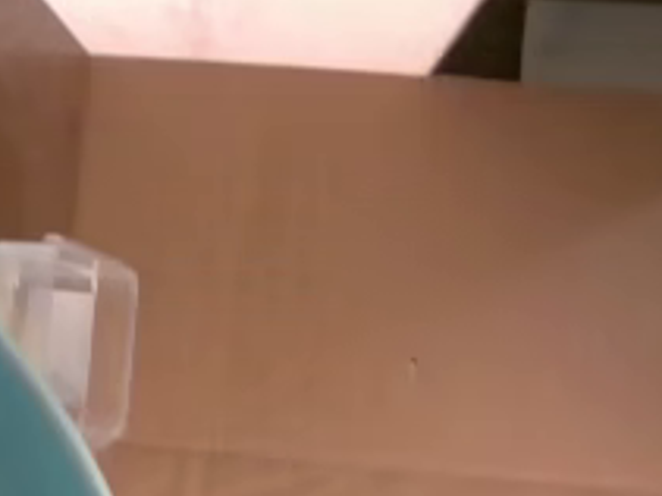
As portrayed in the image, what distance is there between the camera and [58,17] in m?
0.92

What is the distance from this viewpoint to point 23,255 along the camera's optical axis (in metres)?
0.51

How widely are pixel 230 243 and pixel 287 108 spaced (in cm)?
15.1

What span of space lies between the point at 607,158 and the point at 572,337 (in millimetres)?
181

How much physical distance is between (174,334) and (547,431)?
1.276 ft

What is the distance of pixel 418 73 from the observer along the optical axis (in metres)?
1.08

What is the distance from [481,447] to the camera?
1.06m

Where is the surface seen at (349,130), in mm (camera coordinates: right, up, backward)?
(14, 119, -1077)

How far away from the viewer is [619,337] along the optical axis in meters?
1.07

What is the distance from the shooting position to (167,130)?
1.07m

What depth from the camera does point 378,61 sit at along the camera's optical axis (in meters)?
1.05

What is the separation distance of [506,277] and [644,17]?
0.29 metres

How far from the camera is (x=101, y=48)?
1044 millimetres

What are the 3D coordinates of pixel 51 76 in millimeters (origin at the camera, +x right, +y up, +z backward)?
(-258, 158, -921)

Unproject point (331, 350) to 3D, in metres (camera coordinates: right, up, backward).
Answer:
(-0.004, -0.105, -1.060)

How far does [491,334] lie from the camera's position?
1.07 metres
